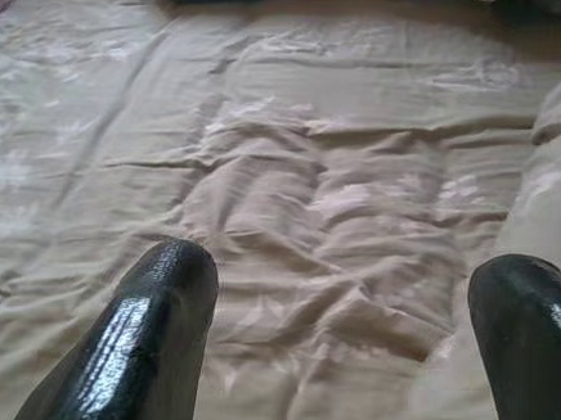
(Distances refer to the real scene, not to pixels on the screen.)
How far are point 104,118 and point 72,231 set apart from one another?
0.768 feet

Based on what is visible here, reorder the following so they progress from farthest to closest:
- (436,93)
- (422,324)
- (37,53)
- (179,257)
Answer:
(37,53) > (436,93) > (422,324) > (179,257)

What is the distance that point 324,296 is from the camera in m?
0.464

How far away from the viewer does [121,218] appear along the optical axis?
585 millimetres

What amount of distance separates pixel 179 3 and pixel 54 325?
0.754 meters

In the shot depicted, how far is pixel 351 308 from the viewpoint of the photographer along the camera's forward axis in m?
0.444

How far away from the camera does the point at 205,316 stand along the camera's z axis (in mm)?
98

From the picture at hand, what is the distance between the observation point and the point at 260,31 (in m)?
0.917

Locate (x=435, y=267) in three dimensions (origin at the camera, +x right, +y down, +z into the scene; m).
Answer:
(0.149, 0.056, 0.494)

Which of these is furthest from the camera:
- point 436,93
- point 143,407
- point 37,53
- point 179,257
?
point 37,53

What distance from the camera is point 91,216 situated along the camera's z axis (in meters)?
0.593

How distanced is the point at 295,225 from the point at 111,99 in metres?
0.396

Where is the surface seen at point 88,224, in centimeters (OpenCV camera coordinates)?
(-21.0, 1.6, 58.4)

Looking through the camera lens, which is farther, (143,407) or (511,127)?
(511,127)

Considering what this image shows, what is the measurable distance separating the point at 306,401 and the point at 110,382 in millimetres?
358

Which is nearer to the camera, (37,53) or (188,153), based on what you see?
(188,153)

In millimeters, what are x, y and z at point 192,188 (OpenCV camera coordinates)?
(-102, -24, 620)

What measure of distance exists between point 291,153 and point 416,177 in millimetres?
156

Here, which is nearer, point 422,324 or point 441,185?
point 422,324

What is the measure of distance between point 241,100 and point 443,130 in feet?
0.928

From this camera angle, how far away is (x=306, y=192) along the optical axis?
0.600 metres

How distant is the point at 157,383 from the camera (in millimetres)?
65

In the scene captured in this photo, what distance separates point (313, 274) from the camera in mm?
493
